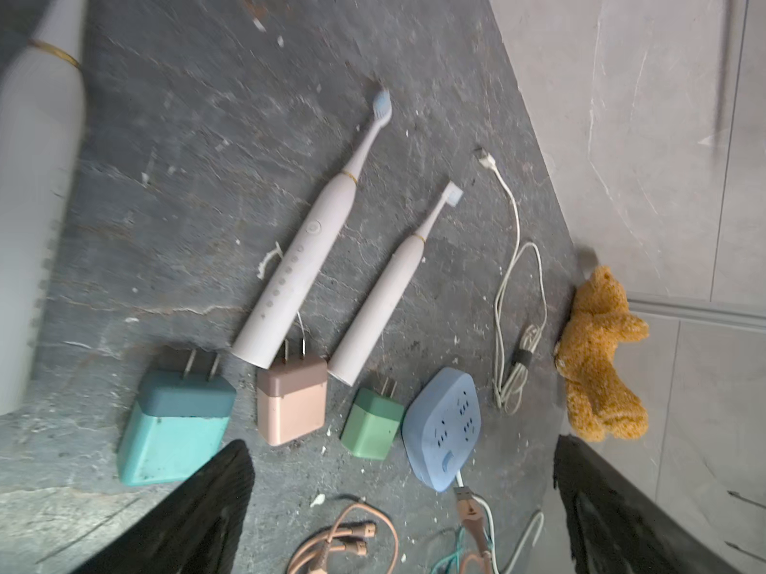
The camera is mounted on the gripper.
| lateral correction for the green charger at x=373, y=424 (centimeters; use signs: + is right) | -3 |
| tool tip to the teal charger at x=178, y=420 (centimeters) | 14 |
| range to the green charger at x=373, y=424 (centimeters) | 26 |
